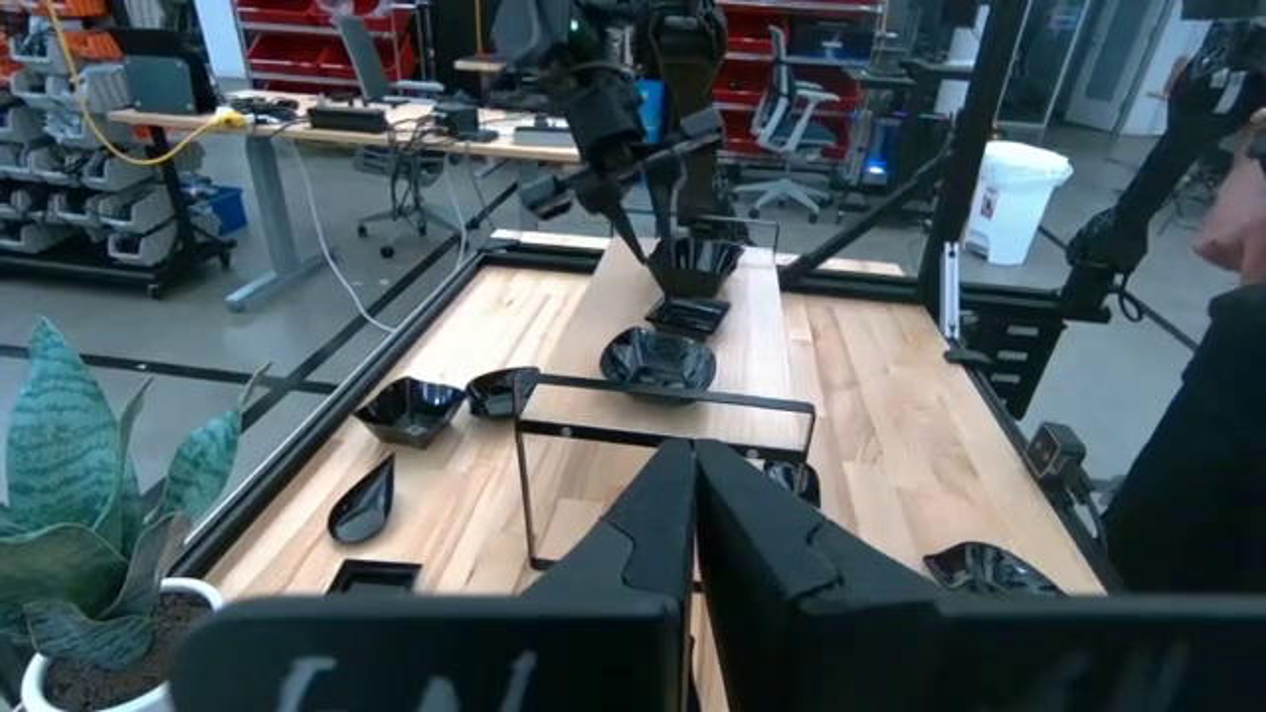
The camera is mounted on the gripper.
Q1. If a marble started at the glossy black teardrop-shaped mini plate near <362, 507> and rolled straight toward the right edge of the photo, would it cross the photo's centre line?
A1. yes

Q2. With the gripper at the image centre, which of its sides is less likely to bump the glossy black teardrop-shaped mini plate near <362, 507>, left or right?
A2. right

